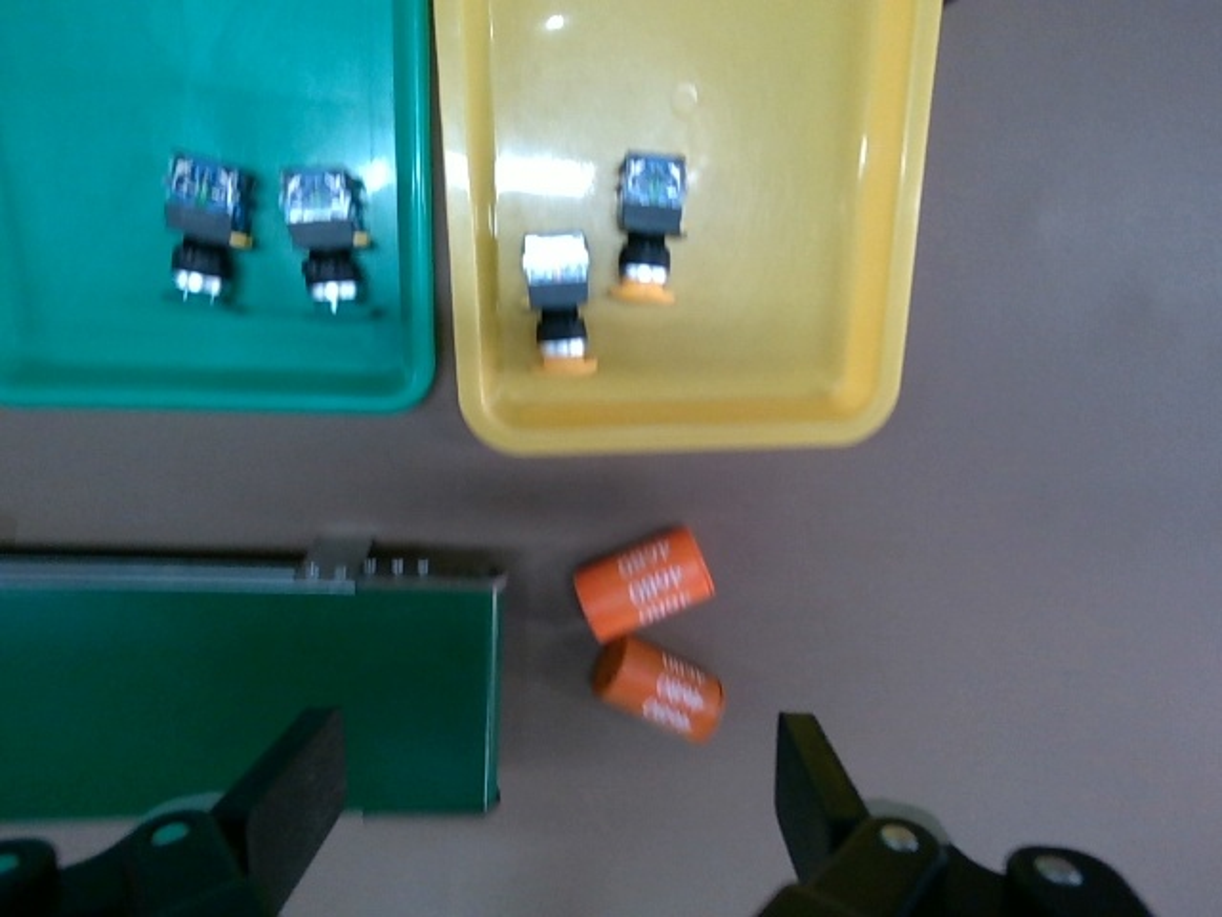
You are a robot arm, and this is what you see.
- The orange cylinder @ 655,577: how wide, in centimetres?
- 4.8cm, roughly.
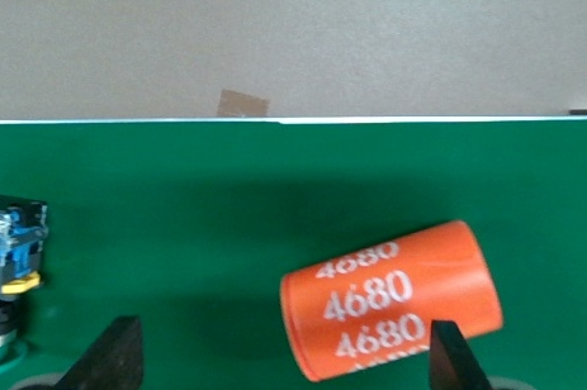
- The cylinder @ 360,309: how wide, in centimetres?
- 4.3cm, roughly.
